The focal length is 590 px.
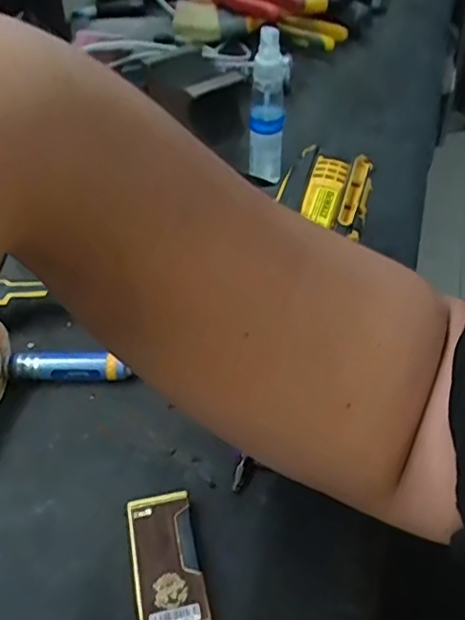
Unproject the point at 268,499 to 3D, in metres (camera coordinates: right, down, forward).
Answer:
(0.021, 0.109, 0.335)

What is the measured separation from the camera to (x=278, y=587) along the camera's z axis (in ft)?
0.996

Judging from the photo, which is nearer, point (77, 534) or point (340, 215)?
point (77, 534)

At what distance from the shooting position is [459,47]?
5.721 feet

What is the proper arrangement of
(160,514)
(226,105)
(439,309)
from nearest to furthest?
1. (439,309)
2. (160,514)
3. (226,105)

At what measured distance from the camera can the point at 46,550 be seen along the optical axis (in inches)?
12.38

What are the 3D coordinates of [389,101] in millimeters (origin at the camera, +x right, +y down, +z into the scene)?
(164, -217, 618)

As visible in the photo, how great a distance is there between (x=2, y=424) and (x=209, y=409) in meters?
0.190

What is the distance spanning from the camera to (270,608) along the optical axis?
0.297m

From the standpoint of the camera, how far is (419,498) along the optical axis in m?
0.277

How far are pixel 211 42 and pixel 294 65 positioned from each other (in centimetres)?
11.4

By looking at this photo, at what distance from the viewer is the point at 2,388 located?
0.381 m

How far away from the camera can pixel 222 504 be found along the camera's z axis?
1.096ft

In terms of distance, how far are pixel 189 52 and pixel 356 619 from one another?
0.562 meters

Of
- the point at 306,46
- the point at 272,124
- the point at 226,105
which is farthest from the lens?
the point at 306,46

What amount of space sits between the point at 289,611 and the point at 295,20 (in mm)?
732

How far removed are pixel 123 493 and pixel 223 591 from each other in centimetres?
8.0

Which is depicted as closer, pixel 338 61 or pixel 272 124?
pixel 272 124

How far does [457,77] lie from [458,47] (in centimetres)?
8.1

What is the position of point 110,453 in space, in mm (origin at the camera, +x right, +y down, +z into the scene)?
(-75, 88, 362)

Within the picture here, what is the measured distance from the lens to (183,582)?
29.3cm

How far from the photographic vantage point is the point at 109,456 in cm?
36.1

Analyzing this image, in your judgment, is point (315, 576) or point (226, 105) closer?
point (315, 576)
